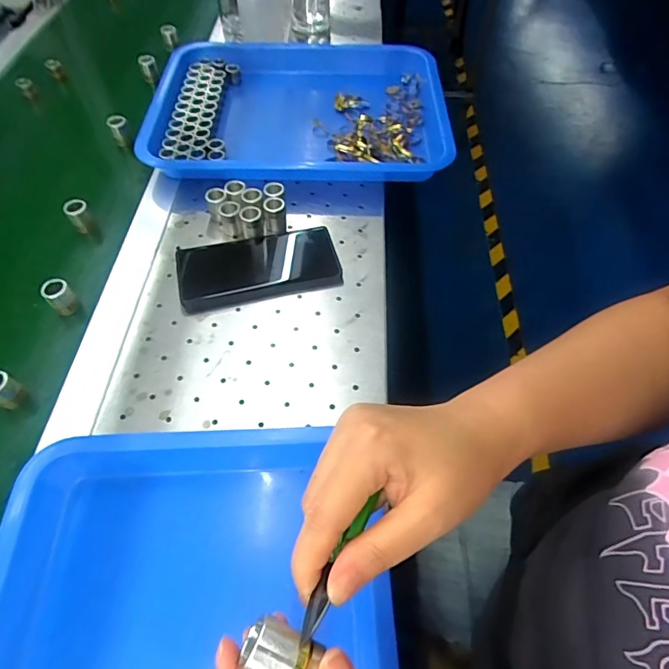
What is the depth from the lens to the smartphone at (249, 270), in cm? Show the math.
Edges: (177, 283), (338, 258)
Physical size parallel to the image plane ≈ 17.0 cm
Apparent size = sqrt((338 - 177)^2 + (283 - 258)^2) = 163 px
Focal length ≈ 460 px
Distance = focal length * physical size / apparent size = 460 * 17.0 / 163 = 48.0 cm
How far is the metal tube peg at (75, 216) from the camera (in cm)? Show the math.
Edges: (66, 201), (90, 233)
Physical size parallel to the image plane ≈ 4.5 cm
Apparent size = sqrt((90 - 66)^2 + (233 - 201)^2) = 40 px
Distance = focal length * physical size / apparent size = 460 * 4.5 / 40 = 51.8 cm
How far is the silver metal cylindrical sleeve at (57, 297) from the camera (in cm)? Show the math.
Edges: (46, 280), (75, 312)
Physical size parallel to the image plane ≈ 4.3 cm
Apparent size = sqrt((75 - 46)^2 + (312 - 280)^2) = 43 px
Distance = focal length * physical size / apparent size = 460 * 4.3 / 43 = 46.0 cm
